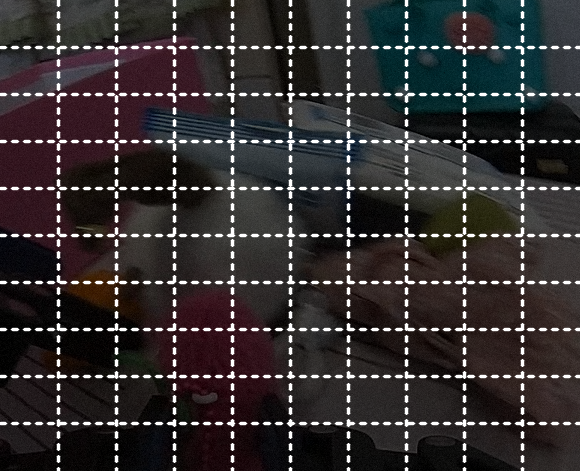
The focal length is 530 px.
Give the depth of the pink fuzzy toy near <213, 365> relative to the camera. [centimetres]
13cm.
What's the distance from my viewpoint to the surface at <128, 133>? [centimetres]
34cm.
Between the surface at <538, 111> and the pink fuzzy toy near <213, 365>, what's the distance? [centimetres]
90cm.
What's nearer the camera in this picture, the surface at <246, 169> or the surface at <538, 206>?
The surface at <246, 169>.
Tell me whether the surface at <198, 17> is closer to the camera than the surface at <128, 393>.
No.
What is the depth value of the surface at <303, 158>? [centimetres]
21cm.
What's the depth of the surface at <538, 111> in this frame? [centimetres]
86cm.
